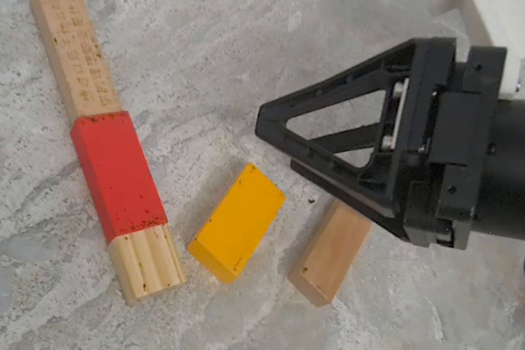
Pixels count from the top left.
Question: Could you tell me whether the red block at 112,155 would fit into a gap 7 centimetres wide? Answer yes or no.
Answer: yes

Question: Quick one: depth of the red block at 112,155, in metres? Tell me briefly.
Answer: Relative to the camera, the red block at 112,155 sits at a depth of 0.264 metres.

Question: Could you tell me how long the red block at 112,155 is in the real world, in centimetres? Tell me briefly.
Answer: The object referred to as the red block at 112,155 is roughly 5.8 centimetres long.

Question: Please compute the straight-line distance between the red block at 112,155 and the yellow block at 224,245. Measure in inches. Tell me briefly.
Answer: The distance from the red block at 112,155 to the yellow block at 224,245 is 2.8 inches.

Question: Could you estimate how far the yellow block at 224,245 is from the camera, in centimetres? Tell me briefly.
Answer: The yellow block at 224,245 appears at a camera distance of 27.7 centimetres.

